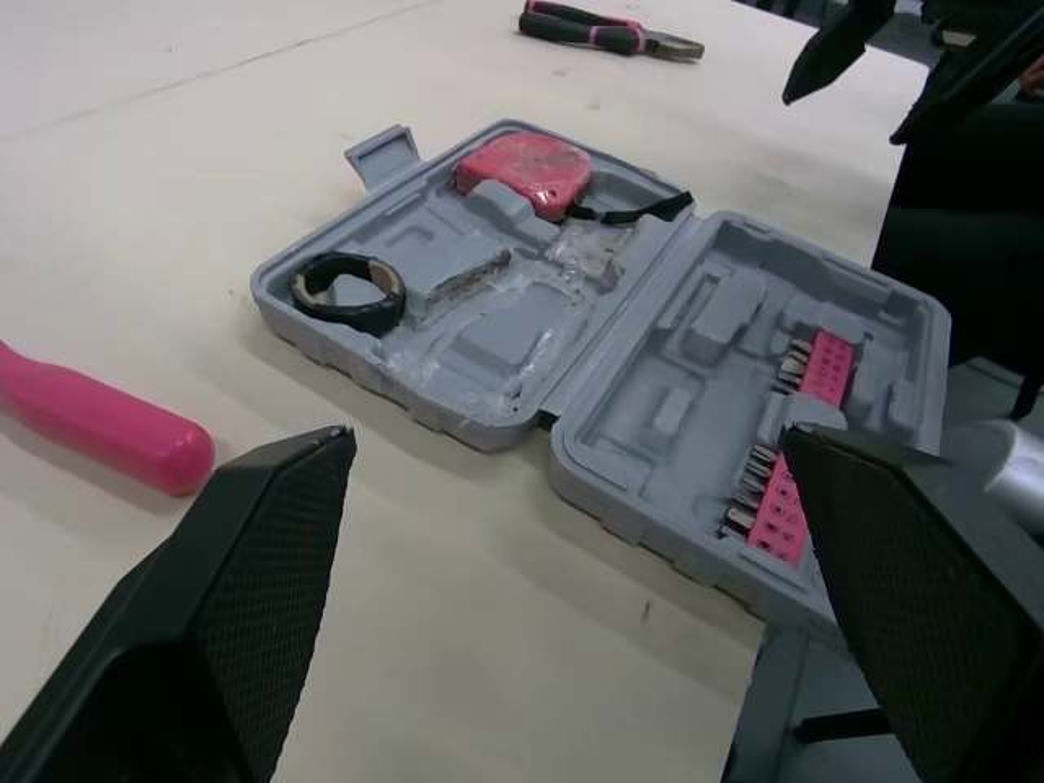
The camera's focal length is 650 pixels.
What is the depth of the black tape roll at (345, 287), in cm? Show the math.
Real size ~ 4.4 cm
Edges: (296, 273), (404, 305)
Size in the image = sqrt((404 - 296)**2 + (305 - 273)**2) = 113 px
Depth = focal length * real size / size in the image = 650 * 4.4 / 113 = 25.3 cm
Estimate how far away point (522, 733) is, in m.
0.169
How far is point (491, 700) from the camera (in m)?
0.173
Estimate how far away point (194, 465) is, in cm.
19.3
